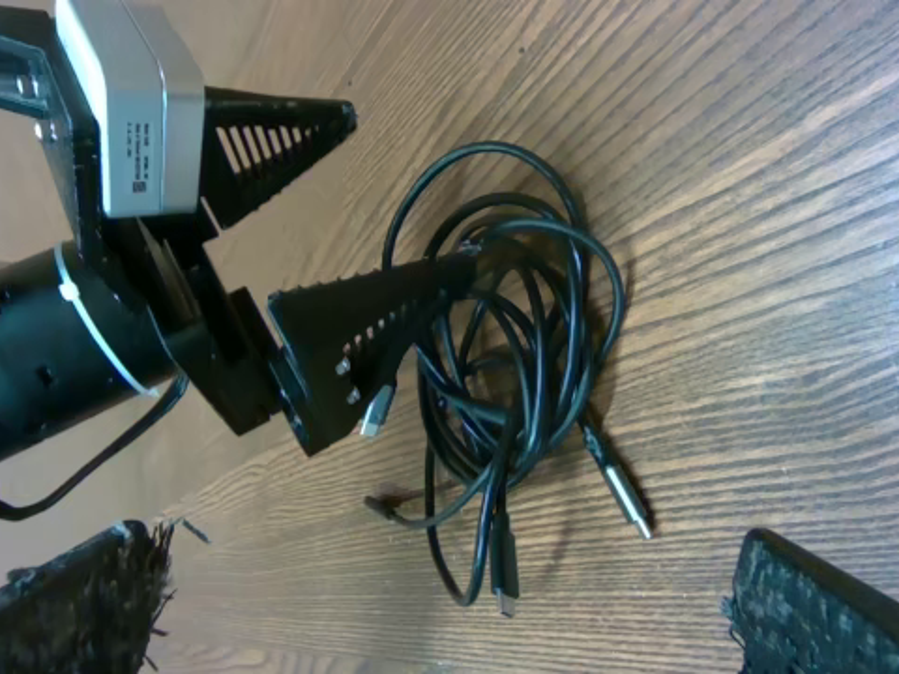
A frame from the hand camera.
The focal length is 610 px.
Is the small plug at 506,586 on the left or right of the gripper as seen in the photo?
Right
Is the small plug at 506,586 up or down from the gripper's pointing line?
Down
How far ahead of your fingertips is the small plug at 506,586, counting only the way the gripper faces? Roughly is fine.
Approximately 11 cm
